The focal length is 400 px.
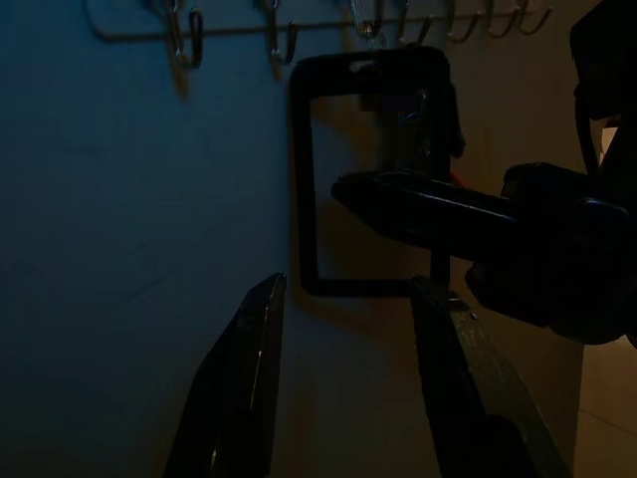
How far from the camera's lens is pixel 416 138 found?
18.9 cm

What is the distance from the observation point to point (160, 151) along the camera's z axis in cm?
16.4

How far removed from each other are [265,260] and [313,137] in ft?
0.214

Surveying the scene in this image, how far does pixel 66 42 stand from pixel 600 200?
19.2 centimetres

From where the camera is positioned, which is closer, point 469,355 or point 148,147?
point 469,355

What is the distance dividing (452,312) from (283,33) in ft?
0.506

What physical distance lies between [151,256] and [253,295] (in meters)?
0.093

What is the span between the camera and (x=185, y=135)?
16.8 centimetres

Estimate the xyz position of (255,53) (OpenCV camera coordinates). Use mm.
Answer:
(-28, -84, 177)

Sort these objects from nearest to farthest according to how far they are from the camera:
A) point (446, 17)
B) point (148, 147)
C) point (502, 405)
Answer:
point (502, 405)
point (148, 147)
point (446, 17)

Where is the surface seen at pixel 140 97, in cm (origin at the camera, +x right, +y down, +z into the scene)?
(-6.9, -5.7, 15.6)

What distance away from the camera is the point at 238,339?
3.19 inches

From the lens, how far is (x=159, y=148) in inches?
6.43

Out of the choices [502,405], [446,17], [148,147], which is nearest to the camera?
[502,405]

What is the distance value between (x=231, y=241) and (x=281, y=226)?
0.026m

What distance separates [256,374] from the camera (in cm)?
7.4

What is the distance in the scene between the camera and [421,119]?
0.185m

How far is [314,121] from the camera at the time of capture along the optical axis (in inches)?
7.68

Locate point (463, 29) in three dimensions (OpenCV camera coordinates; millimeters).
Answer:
(91, -132, 244)

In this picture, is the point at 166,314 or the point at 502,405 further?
the point at 166,314

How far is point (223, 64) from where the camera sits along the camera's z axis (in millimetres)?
170

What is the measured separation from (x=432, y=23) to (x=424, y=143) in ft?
0.301

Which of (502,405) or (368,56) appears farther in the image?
(368,56)
